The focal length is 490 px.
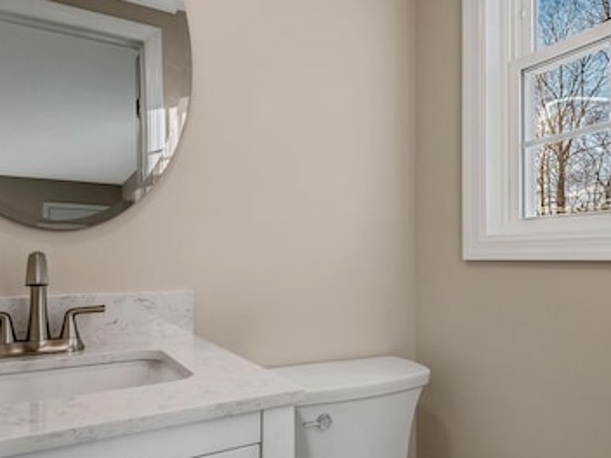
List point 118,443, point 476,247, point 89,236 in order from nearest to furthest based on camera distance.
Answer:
point 118,443
point 89,236
point 476,247

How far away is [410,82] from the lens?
1.77 meters

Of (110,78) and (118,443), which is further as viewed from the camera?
(110,78)

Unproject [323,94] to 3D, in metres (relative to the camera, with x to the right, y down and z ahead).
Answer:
(0.06, -0.42, 1.58)

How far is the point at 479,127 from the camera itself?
4.95 feet

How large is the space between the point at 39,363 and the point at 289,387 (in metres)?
0.56

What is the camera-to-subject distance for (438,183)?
166cm

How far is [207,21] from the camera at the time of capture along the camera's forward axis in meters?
1.40

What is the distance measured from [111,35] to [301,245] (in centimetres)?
76

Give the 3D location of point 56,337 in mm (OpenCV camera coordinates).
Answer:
(-575, 254, 1134)

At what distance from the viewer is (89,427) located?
64 centimetres

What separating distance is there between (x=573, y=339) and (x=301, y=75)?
1085 millimetres

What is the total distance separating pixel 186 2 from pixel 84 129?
1.49ft

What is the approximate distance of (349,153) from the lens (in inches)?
64.0

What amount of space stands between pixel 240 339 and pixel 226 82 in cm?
74

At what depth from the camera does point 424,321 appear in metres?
1.69

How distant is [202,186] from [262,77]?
0.38 metres

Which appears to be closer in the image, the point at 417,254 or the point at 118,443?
the point at 118,443

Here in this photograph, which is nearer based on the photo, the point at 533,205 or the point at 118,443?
the point at 118,443

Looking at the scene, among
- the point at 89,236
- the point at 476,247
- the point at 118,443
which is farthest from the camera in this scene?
the point at 476,247

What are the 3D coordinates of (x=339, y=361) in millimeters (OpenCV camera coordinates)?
(111, 429, 1537)

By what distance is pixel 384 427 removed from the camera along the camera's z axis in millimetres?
1318

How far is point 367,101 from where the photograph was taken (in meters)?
1.67
